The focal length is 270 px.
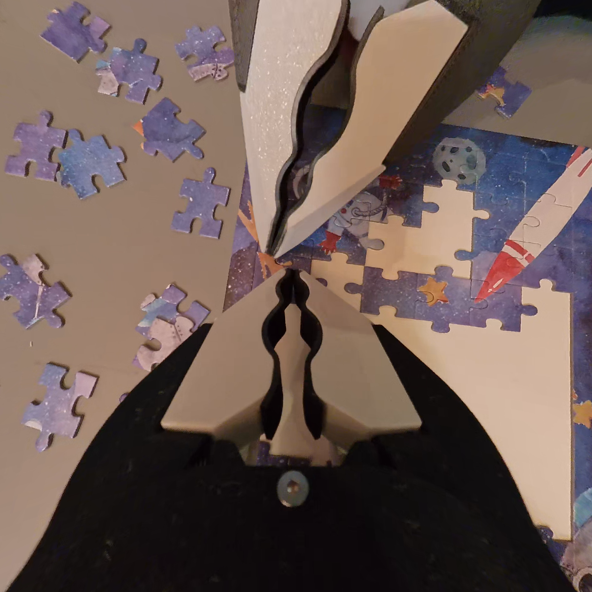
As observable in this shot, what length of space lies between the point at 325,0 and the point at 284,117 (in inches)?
1.23

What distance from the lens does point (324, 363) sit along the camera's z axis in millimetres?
80

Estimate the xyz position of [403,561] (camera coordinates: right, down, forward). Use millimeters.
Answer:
(17, 41, 41)

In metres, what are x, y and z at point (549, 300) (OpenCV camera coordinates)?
(0.150, 0.003, 0.160)

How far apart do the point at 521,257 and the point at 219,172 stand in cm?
18.7

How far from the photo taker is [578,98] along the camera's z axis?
181 mm

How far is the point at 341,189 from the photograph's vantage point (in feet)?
0.356

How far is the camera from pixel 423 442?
6.0 cm

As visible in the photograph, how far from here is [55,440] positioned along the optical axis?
5.41 inches

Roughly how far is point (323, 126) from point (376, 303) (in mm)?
113

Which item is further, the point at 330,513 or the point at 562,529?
the point at 562,529

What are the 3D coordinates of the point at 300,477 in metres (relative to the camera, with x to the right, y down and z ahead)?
(0.001, 0.035, 0.051)

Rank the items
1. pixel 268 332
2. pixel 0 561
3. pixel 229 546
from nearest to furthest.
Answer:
1. pixel 229 546
2. pixel 268 332
3. pixel 0 561

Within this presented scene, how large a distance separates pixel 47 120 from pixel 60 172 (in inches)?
1.31

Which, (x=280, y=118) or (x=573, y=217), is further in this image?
(x=573, y=217)

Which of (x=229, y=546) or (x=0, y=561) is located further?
(x=0, y=561)

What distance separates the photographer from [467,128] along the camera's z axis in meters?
0.174

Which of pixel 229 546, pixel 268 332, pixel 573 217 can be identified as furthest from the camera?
pixel 573 217

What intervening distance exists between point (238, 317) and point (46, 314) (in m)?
0.121

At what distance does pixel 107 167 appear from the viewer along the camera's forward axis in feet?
0.520

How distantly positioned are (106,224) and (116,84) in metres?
0.086

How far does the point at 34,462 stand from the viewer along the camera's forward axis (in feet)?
0.444

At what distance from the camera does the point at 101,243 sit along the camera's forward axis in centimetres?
15.3
